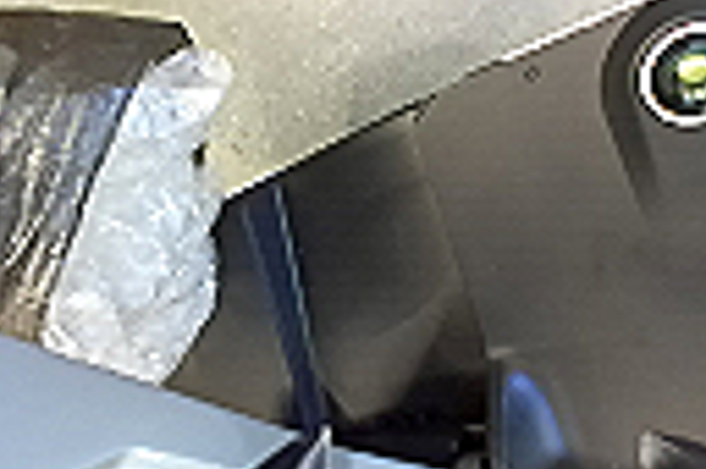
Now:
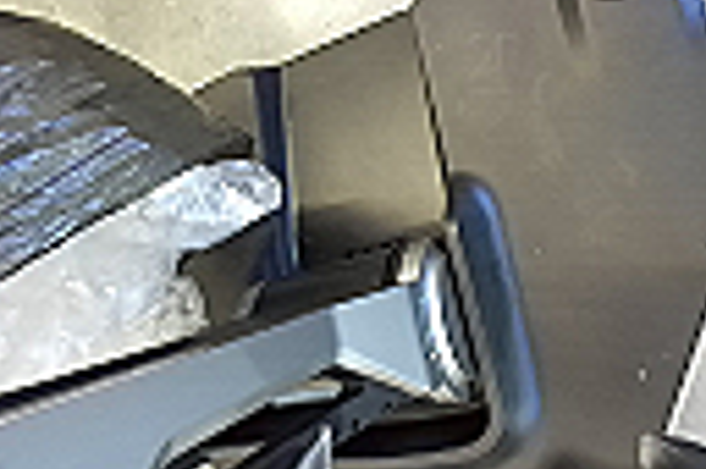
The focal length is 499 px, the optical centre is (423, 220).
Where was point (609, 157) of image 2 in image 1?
out of view
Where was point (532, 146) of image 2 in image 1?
[596, 330]
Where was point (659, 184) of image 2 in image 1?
out of view
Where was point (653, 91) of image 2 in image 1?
out of view
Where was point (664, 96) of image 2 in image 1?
out of view
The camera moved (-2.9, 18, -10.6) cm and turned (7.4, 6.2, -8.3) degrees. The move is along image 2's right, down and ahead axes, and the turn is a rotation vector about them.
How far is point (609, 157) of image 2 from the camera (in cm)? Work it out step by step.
In image 1: out of view, so can't triangulate
Depth ≈ 38.7 cm
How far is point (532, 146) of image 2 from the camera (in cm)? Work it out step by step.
In image 1: (596, 330)
Lens distortion: small
With the camera's turn undone = (596, 330) rotated by (-7.4, -6.2, 8.3) degrees = (521, 416)
Shift in y = 416 − 146 = 270 px
Pixels from centre = 416 − 220 = 196 px
Depth = (focal length × move down − pixels from centre × move ahead) / shift = (499 × 18 − 196 × (-10.6)) / 270 = (8982 − (-2077.6)) / 270 = 11059.6 / 270 = 41.0 cm
